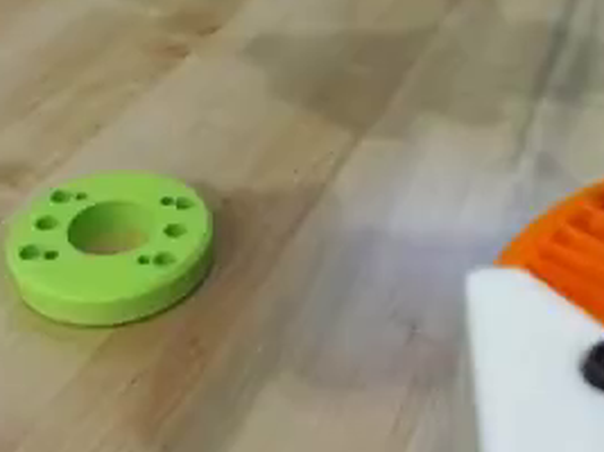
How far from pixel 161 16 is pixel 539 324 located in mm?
508

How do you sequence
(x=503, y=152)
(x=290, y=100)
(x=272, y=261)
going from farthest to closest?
(x=290, y=100) > (x=503, y=152) > (x=272, y=261)

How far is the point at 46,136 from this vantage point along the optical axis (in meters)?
0.48

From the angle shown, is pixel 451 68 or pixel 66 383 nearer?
pixel 66 383

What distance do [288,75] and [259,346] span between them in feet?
0.72

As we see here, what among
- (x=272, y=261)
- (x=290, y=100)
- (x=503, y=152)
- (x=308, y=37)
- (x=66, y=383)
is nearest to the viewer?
(x=66, y=383)

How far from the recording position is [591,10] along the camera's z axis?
0.60 meters

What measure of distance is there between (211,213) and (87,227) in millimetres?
59

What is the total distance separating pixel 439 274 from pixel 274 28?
256 mm

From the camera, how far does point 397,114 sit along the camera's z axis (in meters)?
0.49

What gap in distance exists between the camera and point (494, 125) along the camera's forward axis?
0.48 m

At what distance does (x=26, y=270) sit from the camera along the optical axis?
375 mm

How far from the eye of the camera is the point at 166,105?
1.648ft

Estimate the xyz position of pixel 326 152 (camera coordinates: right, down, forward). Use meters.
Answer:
(0.015, -0.042, 0.466)

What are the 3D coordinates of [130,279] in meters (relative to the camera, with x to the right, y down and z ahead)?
(-0.071, 0.022, 0.369)

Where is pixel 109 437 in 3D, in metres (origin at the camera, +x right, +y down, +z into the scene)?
(-0.071, 0.079, 0.333)

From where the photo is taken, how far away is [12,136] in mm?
480

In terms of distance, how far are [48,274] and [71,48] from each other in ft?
0.75

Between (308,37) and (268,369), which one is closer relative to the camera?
(268,369)

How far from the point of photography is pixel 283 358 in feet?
1.18

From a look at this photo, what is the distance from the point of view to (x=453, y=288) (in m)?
0.39

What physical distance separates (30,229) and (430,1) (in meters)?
0.35

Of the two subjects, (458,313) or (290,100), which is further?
(290,100)
